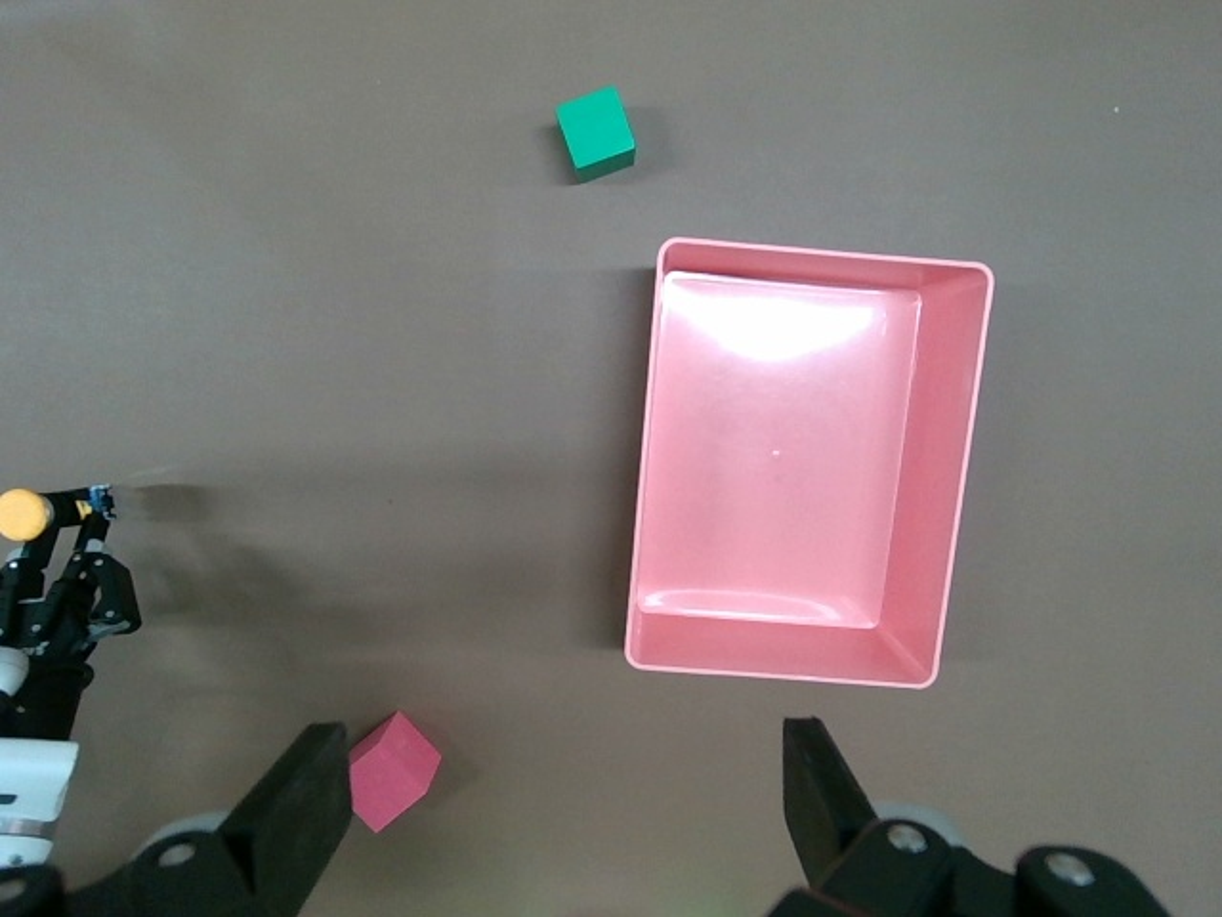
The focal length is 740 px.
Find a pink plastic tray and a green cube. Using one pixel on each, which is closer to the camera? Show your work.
Pink plastic tray: at (816, 373), depth: about 63.6 cm
Green cube: at (596, 128), depth: about 56.3 cm
Depths: 56.3 < 63.6
Closer to the camera: green cube
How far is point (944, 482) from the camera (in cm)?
57.3
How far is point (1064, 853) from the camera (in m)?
0.097
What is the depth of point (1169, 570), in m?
0.657
